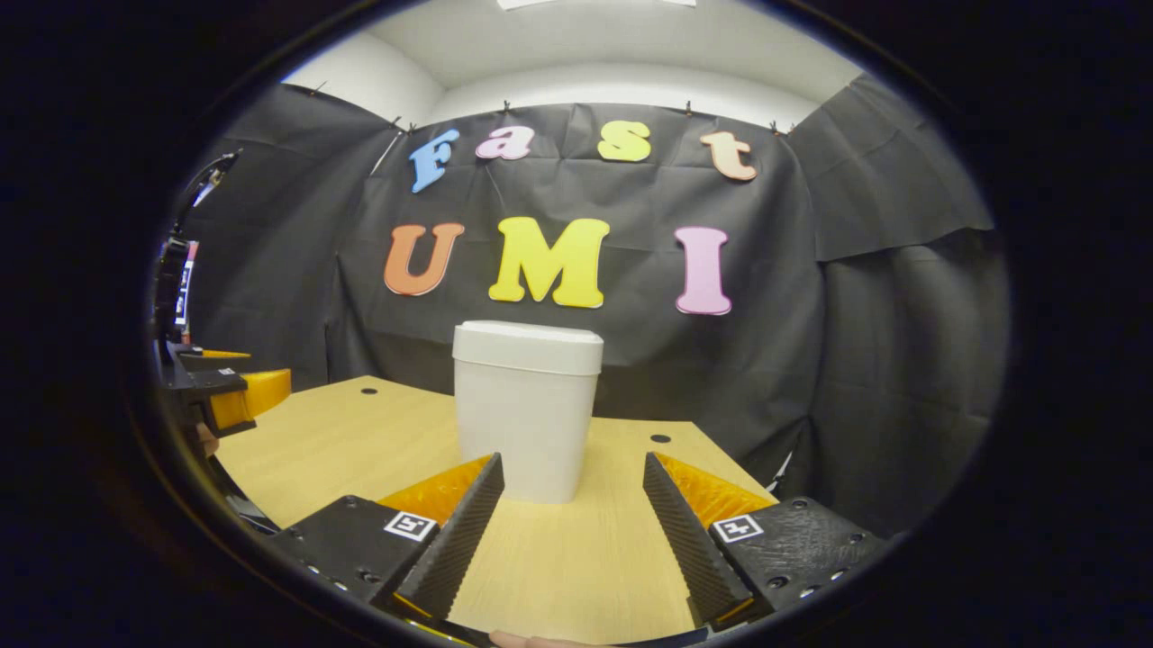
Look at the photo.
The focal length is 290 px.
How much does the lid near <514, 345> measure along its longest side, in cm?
19cm.
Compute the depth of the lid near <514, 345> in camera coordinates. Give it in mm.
341mm.
